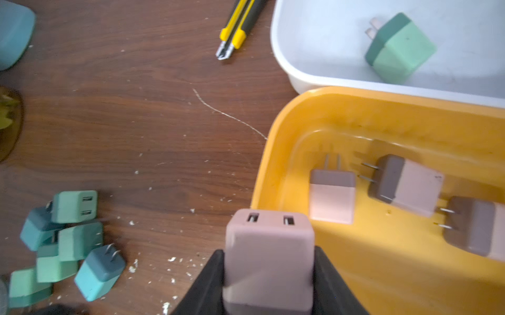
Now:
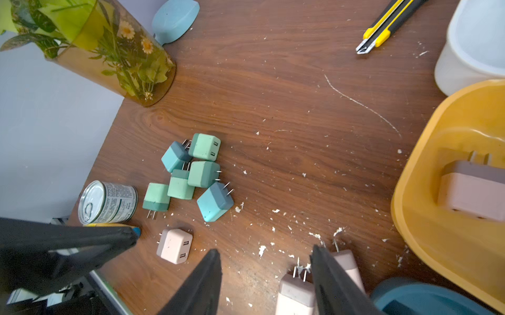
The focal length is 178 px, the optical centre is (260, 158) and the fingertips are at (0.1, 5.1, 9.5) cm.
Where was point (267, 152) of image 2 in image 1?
[151, 193]
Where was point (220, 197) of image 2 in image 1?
[98, 269]
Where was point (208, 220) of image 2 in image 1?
[93, 299]
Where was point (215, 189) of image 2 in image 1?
[91, 260]
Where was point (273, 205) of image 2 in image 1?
[167, 253]
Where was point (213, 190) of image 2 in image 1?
[90, 261]
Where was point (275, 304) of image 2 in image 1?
out of view
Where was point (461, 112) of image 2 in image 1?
[305, 119]
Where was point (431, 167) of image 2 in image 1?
[304, 174]
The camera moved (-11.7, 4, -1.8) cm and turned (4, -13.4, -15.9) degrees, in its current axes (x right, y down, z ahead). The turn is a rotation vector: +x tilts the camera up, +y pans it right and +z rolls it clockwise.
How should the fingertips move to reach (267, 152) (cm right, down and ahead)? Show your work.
In image 1: (151, 193)
Lens distortion: small
Corrected for the turn = (151, 193) rotated by (-4, 13.4, 15.9) degrees = (194, 179)
Disparity in x = 194 - 267 = -73 px
Pixels from centre = 194 - 260 = -66 px
Depth = (focal length · move right - pixels from centre · move ahead) / disparity = (178 · (-11.7) - (-66) · (-1.8)) / (-73) = (-2082.6 - 118.8) / (-73) = -2201.4 / (-73) = 30.2 cm
Right of the camera = (x - centre x) · depth / focal length = (267 - 260) · 30.2 / 178 = 1.2 cm
Down from the camera = (y - centre y) · depth / focal length = (152 - 158) · 30.2 / 178 = -1.0 cm
Offset = (right, down, depth) - fingertips = (1.2, -1.0, 30.2) - (0.1, 5.1, 9.5) = (1.1, -6.1, 20.7) cm
Is that point where the fingertips would close? no
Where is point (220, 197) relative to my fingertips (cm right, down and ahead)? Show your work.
In image 1: (98, 269)
Lens distortion: small
Corrected for the turn = (98, 269) rotated by (-4, 13.4, 15.9) degrees = (137, 228)
Disparity in x = 137 - 220 = -83 px
Pixels from centre = 137 - 260 = -123 px
Depth = (focal length · move right - pixels from centre · move ahead) / disparity = (178 · (-11.7) - (-123) · (-1.8)) / (-83) = (-2082.6 - 221.4) / (-83) = -2304 / (-83) = 27.8 cm
Right of the camera ≈ -6.3 cm
Down from the camera ≈ 5.7 cm
Offset = (right, down, depth) - fingertips = (-6.3, 5.7, 27.8) - (0.1, 5.1, 9.5) = (-6.4, 0.6, 18.3) cm
Is that point where the fingertips would close? no
